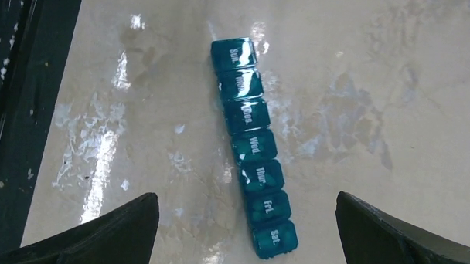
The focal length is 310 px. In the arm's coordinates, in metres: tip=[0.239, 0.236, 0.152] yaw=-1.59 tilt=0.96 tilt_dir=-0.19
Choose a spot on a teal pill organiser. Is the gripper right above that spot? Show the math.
Teal pill organiser: pixel (254, 146)
Spot straight below the gripper: (211, 190)
Error right in the picture: about 0.035 m
Error up in the picture: about 0.041 m
Picture right, in the arm's axes = (cos(yaw), sin(yaw)) = (cos(-1.59), sin(-1.59)) = (-0.019, -1.000)
Picture up, in the arm's axes = (-sin(yaw), cos(yaw)) = (1.000, -0.019)
Move = error right * picture right + error up * picture up = 0.035 * (-0.019, -1.000) + 0.041 * (1.000, -0.019) = (0.040, -0.036) m
New position = tip + move = (0.239, 0.236) + (0.040, -0.036) = (0.279, 0.200) m
Length of the move = sqrt(0.040^2 + (-0.036)^2) = 0.054 m
Lined up (within 0.02 m)? 0.054 >= 0.02, so no
